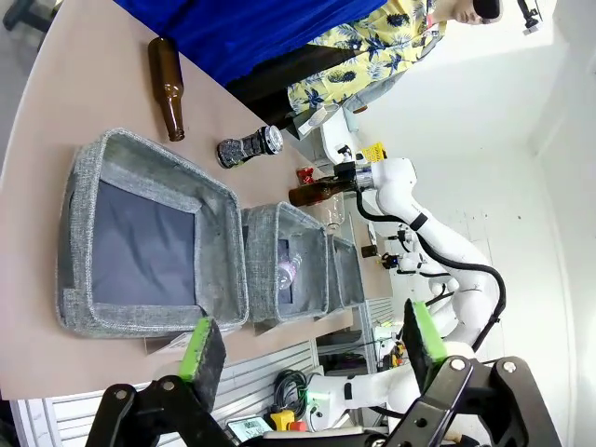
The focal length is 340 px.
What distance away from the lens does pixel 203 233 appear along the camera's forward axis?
55.9cm

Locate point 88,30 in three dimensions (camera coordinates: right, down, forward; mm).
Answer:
(-319, -300, 375)

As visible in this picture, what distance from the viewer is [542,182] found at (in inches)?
109.91

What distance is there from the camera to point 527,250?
279.2 cm

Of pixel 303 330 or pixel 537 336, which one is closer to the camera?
pixel 303 330

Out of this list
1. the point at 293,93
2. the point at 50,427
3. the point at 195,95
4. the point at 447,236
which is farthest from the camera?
the point at 293,93

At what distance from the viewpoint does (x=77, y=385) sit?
29.2 centimetres

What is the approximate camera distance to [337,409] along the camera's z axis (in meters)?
0.99

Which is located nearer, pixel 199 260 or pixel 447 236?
pixel 199 260

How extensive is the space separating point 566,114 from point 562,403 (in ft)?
9.12

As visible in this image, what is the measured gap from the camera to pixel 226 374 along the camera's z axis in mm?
741

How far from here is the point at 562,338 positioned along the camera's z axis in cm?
248.1

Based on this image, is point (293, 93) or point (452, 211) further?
point (452, 211)

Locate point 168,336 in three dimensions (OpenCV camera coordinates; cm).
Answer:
(-16.8, 13.8, 39.8)

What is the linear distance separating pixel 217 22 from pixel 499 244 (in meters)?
3.23

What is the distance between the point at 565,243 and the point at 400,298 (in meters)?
1.77

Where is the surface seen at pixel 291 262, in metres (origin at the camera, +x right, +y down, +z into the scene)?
(-0.018, 0.082, 0.833)

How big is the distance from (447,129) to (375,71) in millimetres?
2043

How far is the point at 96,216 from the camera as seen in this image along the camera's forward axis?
37.1 centimetres

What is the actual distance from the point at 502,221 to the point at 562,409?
2.13 meters

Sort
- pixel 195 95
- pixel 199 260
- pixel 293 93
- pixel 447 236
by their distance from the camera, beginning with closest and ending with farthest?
pixel 199 260 → pixel 195 95 → pixel 447 236 → pixel 293 93

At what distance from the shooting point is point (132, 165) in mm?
420

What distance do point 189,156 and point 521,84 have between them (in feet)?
8.53
